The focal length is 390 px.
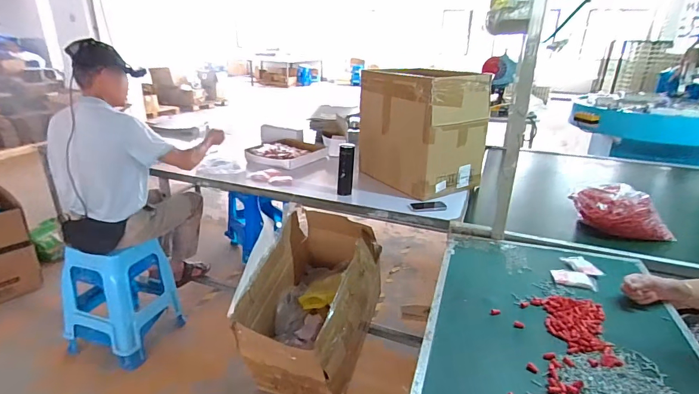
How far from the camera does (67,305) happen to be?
1.707 metres

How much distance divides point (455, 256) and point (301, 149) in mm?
1340

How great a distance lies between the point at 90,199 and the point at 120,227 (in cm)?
16.1

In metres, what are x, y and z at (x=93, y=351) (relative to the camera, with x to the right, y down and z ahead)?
(-1.228, 0.744, 1.862)

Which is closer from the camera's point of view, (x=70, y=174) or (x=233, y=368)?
(x=70, y=174)

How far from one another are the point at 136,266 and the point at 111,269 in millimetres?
91

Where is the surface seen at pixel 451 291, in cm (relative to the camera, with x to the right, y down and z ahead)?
(29.0, 26.6, 109.9)

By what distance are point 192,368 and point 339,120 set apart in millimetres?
1576

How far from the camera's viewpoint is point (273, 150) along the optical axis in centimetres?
218.1

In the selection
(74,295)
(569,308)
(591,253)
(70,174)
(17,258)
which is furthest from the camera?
(17,258)

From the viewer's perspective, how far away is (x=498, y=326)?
96.6 centimetres

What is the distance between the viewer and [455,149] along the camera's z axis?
5.468 feet

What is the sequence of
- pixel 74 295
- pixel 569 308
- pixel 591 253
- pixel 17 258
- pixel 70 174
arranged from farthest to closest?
1. pixel 17 258
2. pixel 74 295
3. pixel 70 174
4. pixel 591 253
5. pixel 569 308

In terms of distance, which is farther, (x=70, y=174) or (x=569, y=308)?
(x=70, y=174)

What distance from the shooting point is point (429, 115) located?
155.3 cm

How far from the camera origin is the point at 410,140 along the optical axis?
1671mm

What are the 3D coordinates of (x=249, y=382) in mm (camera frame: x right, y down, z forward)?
(-443, 824, 1719)

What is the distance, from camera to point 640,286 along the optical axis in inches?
39.06

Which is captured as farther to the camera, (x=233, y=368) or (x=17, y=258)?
(x=17, y=258)

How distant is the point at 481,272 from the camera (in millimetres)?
1188

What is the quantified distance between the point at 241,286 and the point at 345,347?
44.2cm

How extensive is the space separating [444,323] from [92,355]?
177.8 centimetres

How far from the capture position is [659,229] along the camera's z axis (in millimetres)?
1327
